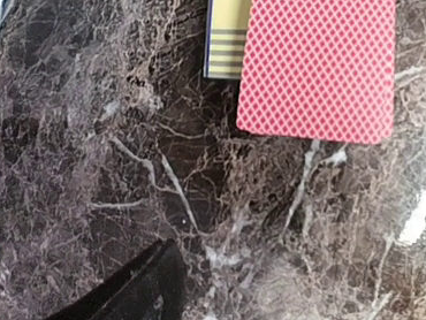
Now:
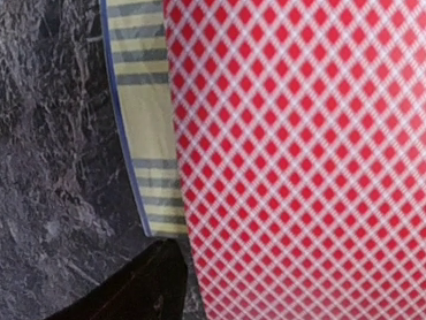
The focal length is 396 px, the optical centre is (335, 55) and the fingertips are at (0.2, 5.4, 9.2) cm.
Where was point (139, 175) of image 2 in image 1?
[213, 38]
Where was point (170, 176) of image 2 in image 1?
[232, 38]
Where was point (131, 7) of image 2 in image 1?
out of view
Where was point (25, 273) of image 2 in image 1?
[63, 156]
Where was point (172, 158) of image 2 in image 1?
[240, 28]
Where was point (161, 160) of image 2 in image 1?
[232, 30]
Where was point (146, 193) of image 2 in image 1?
[214, 48]
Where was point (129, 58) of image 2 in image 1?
out of view
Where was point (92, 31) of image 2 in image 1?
out of view
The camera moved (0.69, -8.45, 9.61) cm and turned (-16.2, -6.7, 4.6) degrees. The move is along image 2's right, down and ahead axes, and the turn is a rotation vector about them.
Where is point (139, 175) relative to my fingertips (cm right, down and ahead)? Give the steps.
In image 1: (213, 38)
Lens distortion: large, but it mostly cancels out here
With the camera's turn undone = (213, 38) rotated by (16.2, 6.7, -4.6) degrees = (252, -68)
Disparity in y = -68 - 175 = -243 px
Pixels from centre = -68 - 55 = -123 px
Depth = (focal length * move down - pixels from centre * move ahead) / disparity = (396 * (-8.45) - (-123) * 9.61) / (-243) = (-3346.2 - (-1182.03)) / (-243) = -2164.17 / (-243) = 8.9 cm
Right of the camera: about -5.0 cm
Down from the camera: about 3.1 cm
From the fingertips = (right, down, depth) - fingertips = (-5.0, 3.1, 8.9) - (0.2, 5.4, 9.2) = (-5.2, -2.3, -0.3) cm
Would closing now pinch that exact spot? no
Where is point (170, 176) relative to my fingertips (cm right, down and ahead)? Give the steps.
In image 1: (232, 38)
Lens distortion: large, but it mostly cancels out here
With the camera's turn undone = (232, 38) rotated by (16.2, 6.7, -4.6) degrees = (271, -70)
Disparity in y = -70 - 176 = -246 px
Pixels from centre = -70 - 55 = -125 px
Depth = (focal length * move down - pixels from centre * move ahead) / disparity = (396 * (-8.45) - (-125) * 9.61) / (-246) = (-3346.2 - (-1201.25)) / (-246) = -2144.95 / (-246) = 8.7 cm
Right of the camera: about -4.0 cm
Down from the camera: about 2.9 cm
From the fingertips = (right, down, depth) - fingertips = (-4.0, 2.9, 8.7) - (0.2, 5.4, 9.2) = (-4.2, -2.5, -0.5) cm
Would closing now pinch that exact spot? no
